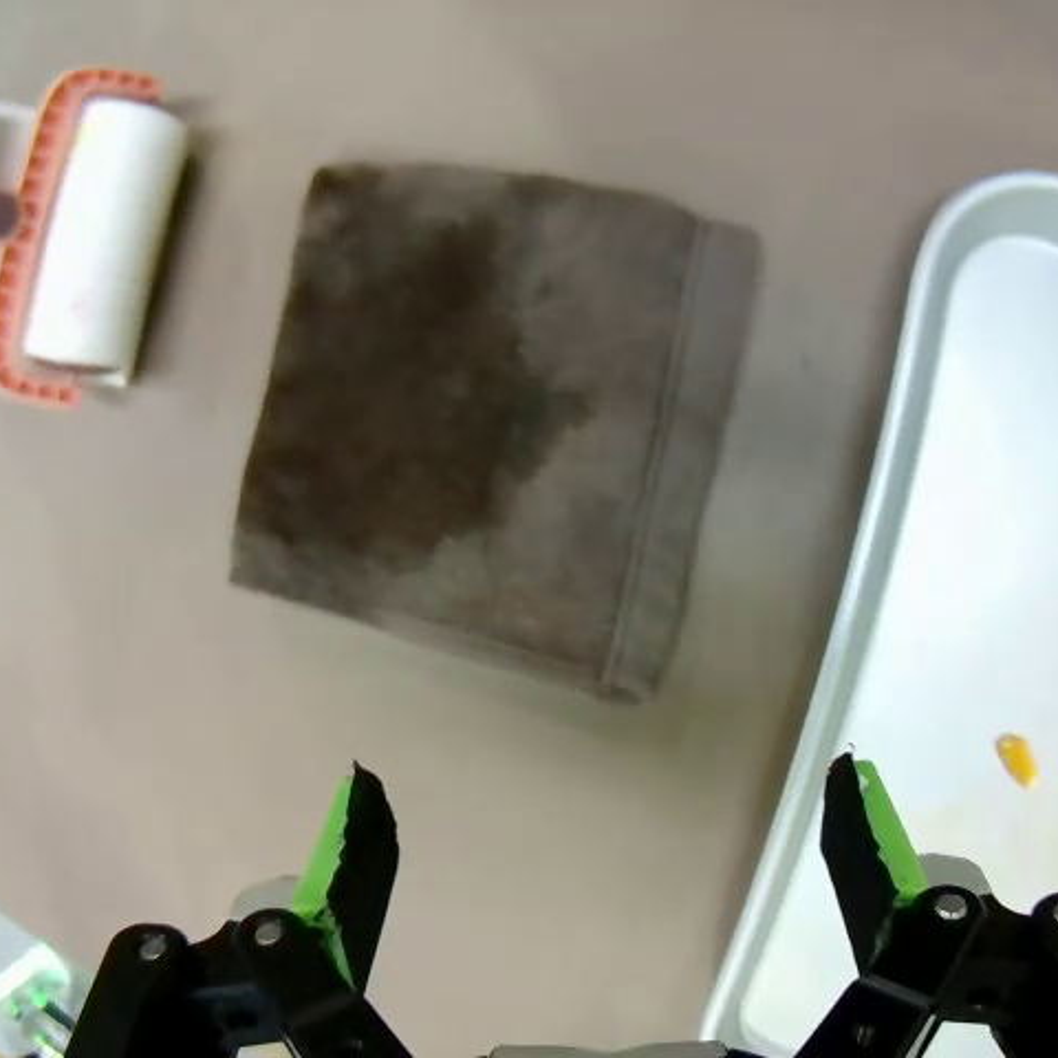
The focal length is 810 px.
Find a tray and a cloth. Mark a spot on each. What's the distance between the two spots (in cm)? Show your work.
Tray: at (975, 552), depth ≈ 24.6 cm
Cloth: at (474, 419), depth ≈ 26.6 cm
Offset across the image ≈ 17.2 cm
Depth offset = 26.6 - 24.6 = 2.0 cm
Total distance = √(offset across the image² + depth offset²) = √(17.2² + 2.0²) = 17.3 cm
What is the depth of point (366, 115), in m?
0.276
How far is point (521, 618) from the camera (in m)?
0.267
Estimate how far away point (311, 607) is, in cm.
28.0
